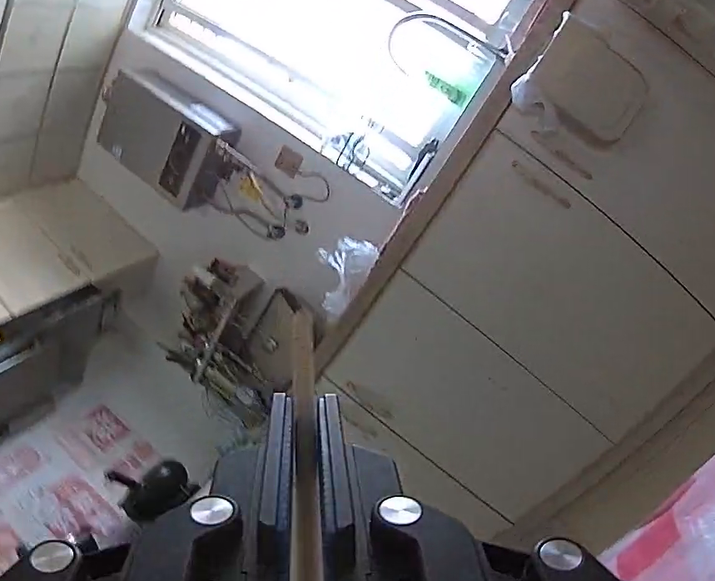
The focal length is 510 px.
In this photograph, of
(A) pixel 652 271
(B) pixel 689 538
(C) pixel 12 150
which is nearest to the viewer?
(B) pixel 689 538

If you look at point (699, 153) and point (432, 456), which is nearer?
point (699, 153)

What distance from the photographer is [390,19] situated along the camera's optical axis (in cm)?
154.9

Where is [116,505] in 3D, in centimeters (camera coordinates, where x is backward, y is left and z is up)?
(-158.5, 84.9, -78.3)

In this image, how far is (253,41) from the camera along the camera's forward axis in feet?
5.765

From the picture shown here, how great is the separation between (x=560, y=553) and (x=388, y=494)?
0.116ft

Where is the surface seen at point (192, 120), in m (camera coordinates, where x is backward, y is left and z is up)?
(-1.661, 0.567, 0.599)

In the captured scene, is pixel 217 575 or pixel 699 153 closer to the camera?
pixel 217 575

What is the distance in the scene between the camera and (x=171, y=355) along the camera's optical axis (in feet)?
6.800

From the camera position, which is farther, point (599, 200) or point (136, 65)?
point (136, 65)

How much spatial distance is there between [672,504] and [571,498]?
1.009 m

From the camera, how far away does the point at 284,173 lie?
1.781m

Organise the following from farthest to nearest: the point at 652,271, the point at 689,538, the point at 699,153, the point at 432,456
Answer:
the point at 432,456, the point at 652,271, the point at 699,153, the point at 689,538

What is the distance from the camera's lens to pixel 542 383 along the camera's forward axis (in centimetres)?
109.8

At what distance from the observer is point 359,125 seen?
1706 mm

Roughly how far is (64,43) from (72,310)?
42.34 inches

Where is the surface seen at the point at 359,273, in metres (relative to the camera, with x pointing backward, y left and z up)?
(-1.395, -0.005, 0.046)

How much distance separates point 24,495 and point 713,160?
2154 mm

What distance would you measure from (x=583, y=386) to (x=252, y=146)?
1.363 meters

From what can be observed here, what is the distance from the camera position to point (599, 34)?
715mm

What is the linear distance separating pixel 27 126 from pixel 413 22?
5.170ft

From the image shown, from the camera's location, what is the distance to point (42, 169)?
1971mm

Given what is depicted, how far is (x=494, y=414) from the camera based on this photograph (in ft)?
3.836
